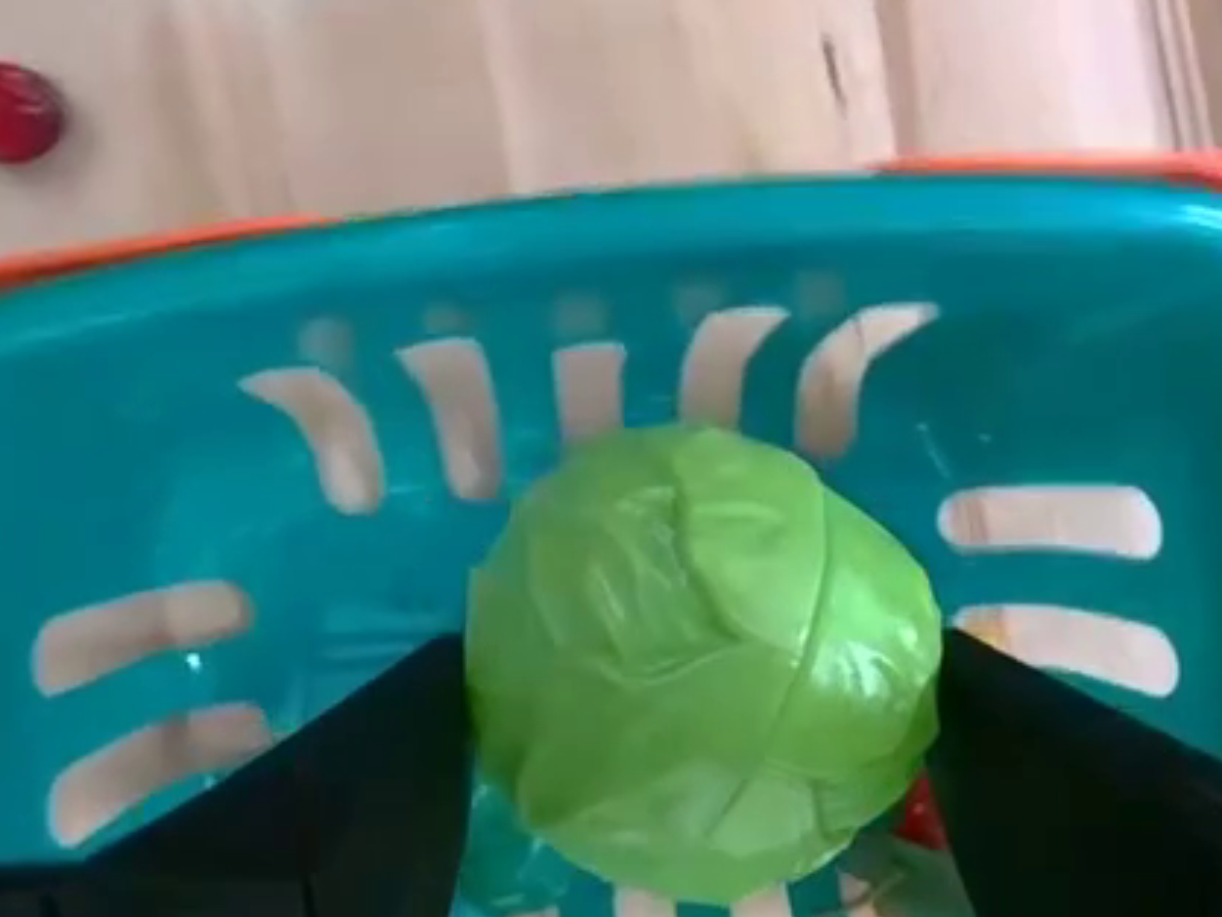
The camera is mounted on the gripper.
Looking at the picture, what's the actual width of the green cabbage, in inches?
1.9

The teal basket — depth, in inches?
5.3

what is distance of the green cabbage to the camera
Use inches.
3.4

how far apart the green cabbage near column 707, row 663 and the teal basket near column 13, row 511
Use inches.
4.2

